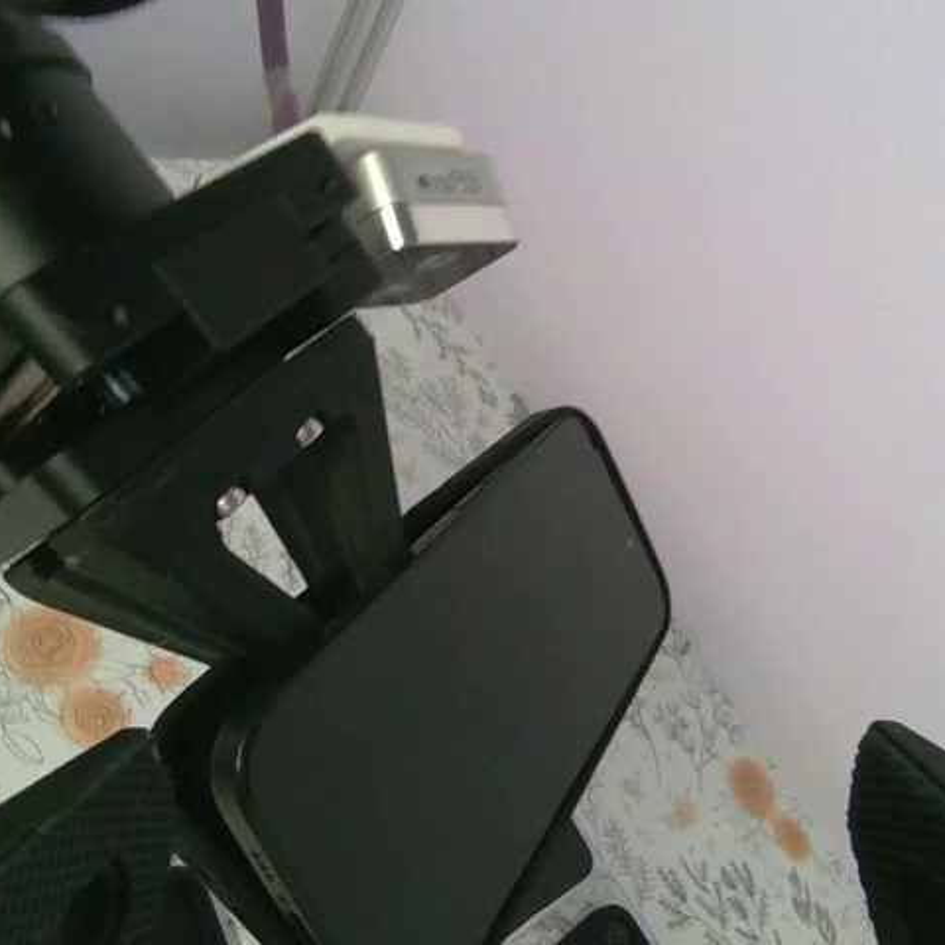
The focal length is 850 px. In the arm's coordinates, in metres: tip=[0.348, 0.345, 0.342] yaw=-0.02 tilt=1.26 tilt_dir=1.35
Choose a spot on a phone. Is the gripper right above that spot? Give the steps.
Phone: at (402, 768)
Where the gripper would land: (326, 915)
Offset right in the image: about 0.010 m
Offset up in the image: about 0.027 m
Image right, in the arm's axes = (cos(yaw), sin(yaw)) = (cos(-0.02), sin(-0.02)) = (1.000, -0.020)
Image up, in the arm's axes = (-sin(yaw), cos(yaw)) = (0.020, 1.000)
Move = offset right * image right + offset up * image up = 0.010 * (1.000, -0.020) + 0.027 * (0.020, 1.000) = (0.011, 0.027) m
Target = tip + move = (0.348, 0.345) + (0.011, 0.027) = (0.359, 0.372) m
Length of the move = sqrt(0.011^2 + 0.027^2) = 0.029 m
Lined up (within 0.02 m)? 0.029 >= 0.02, so no
